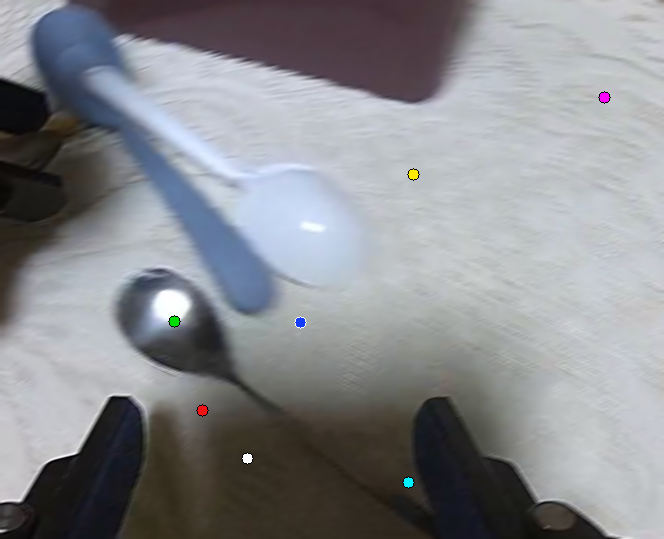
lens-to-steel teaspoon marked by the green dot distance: 13.8 cm
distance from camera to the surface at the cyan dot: 12.7 cm
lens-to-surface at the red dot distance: 13.3 cm
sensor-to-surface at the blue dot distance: 14.7 cm
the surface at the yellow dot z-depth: 17.6 cm
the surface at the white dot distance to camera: 12.7 cm
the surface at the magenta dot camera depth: 20.3 cm
